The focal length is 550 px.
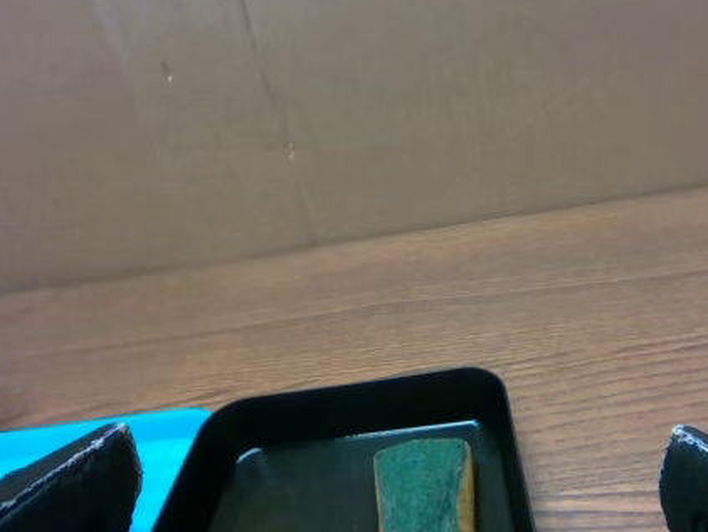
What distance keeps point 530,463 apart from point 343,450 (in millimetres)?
115

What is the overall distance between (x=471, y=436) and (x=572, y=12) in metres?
0.409

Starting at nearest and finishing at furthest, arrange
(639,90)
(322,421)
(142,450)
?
(322,421)
(142,450)
(639,90)

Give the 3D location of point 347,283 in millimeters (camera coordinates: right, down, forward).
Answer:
(-5, 18, 559)

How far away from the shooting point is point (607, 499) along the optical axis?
0.896 ft

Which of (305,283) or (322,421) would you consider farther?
(305,283)

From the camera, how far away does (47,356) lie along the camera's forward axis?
0.577 m

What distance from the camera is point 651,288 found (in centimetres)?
42.1

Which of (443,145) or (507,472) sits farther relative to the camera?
(443,145)

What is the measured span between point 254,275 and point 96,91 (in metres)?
0.261

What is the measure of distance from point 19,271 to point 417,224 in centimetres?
53.4

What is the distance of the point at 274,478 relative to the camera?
0.343 metres

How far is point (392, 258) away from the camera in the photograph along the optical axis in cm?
58.5

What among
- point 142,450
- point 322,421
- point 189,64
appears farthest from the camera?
point 189,64

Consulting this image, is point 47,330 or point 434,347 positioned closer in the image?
point 434,347

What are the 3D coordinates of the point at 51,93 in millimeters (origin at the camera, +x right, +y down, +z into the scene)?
(-330, -189, 618)

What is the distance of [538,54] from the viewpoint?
522 millimetres

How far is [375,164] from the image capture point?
60.4cm

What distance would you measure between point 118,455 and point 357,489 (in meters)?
0.250

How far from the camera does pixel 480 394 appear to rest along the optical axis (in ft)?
1.079

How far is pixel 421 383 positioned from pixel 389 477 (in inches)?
2.58

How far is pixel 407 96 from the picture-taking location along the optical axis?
562mm

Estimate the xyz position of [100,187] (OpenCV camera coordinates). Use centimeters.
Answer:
(-30.0, -9.3, 67.0)
